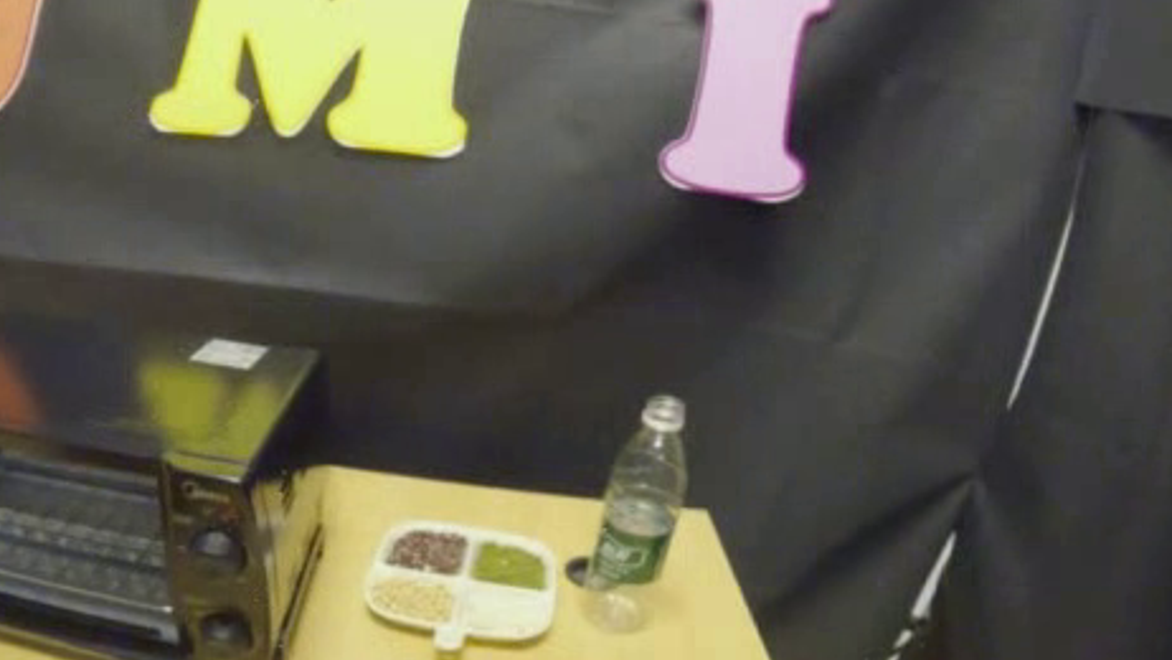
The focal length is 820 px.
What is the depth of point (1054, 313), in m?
0.909
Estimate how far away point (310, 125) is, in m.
0.810
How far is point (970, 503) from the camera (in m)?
1.030
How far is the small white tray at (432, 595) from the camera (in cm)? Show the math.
Real size ≈ 16.6 cm
Opposite edges: (369, 574), (554, 607)
Size in the image = √((554 − 369)² + (607 − 574)²) = 188 px
Depth = focal length × real size ÷ size in the image = 820 × 16.6 ÷ 188 = 72.4 cm
